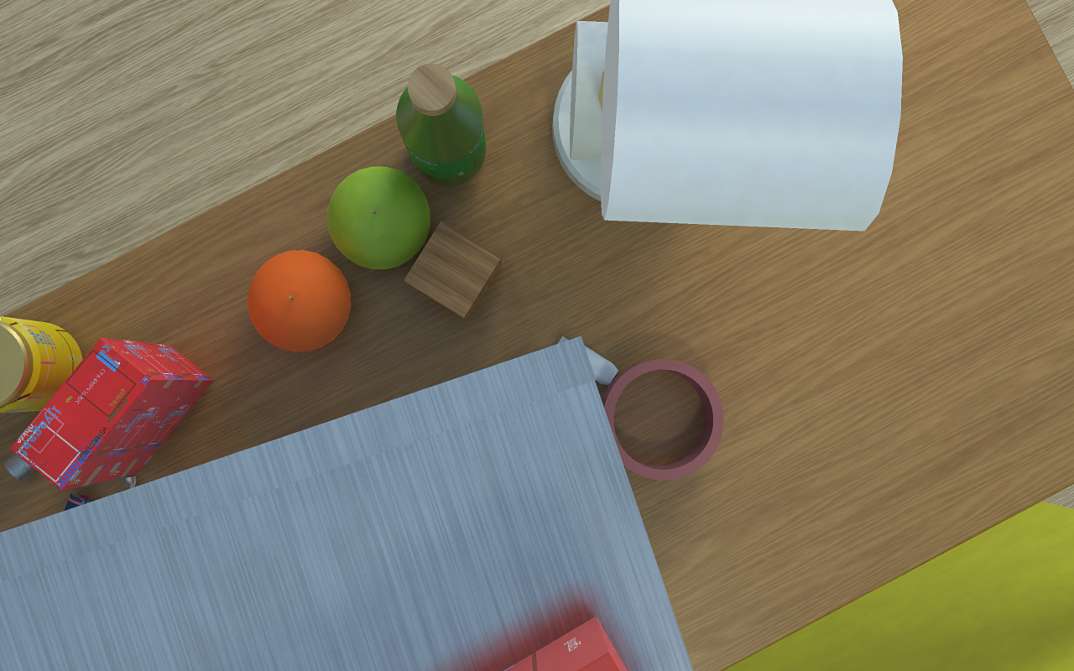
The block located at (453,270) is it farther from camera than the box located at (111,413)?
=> Yes.
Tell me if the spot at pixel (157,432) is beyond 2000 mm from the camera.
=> No.
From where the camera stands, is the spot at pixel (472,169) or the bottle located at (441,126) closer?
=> The bottle located at (441,126).
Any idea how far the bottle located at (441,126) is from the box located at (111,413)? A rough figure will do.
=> 288 mm.
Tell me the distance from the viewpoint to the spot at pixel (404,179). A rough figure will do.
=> 1046 mm.
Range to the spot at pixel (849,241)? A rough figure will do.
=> 1106 mm.
